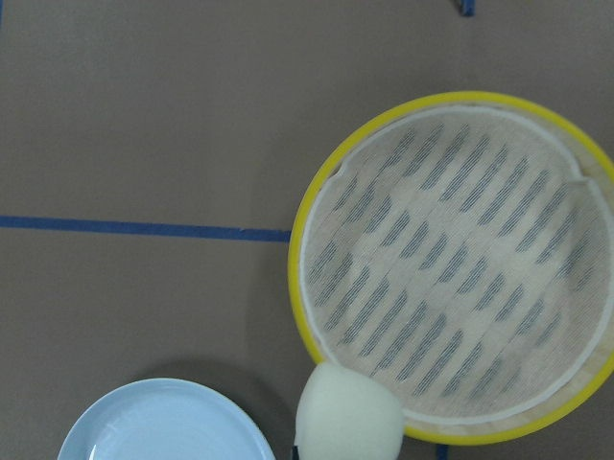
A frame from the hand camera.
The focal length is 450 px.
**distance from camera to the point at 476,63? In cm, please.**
Roughly 34.2 centimeters from the viewpoint.

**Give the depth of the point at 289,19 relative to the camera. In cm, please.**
Estimated at 36.0 centimeters.

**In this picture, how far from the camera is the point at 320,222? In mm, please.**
It's 320 millimeters away.

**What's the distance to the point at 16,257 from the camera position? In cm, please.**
That's 37.8 centimeters.

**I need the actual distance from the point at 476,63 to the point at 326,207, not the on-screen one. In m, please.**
Roughly 0.162 meters in a straight line.

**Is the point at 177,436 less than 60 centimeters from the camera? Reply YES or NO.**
YES

